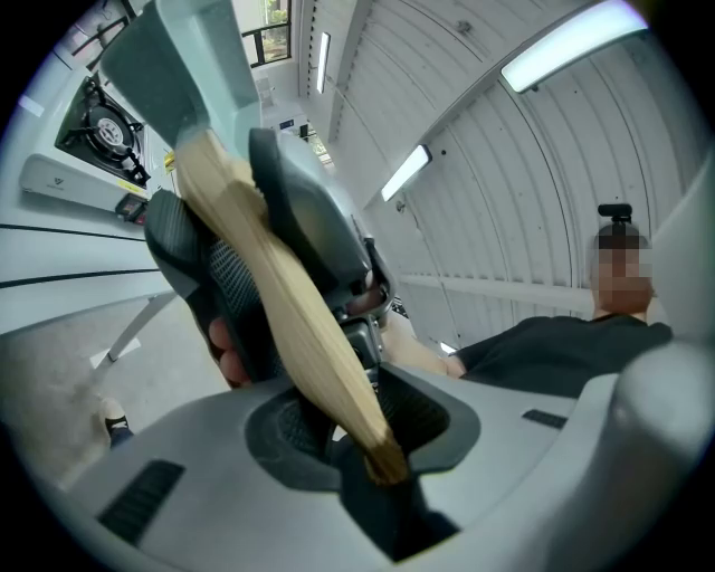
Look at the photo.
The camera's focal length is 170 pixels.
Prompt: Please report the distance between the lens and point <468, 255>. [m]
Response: The depth is 1.90 m.

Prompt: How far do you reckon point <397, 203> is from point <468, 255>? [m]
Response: Close to 1.33 m.

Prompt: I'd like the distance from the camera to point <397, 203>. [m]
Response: Depth: 2.48 m.

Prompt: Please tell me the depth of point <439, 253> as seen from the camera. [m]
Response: It's roughly 2.30 m from the lens.

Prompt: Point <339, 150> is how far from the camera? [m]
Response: About 2.89 m from the camera.

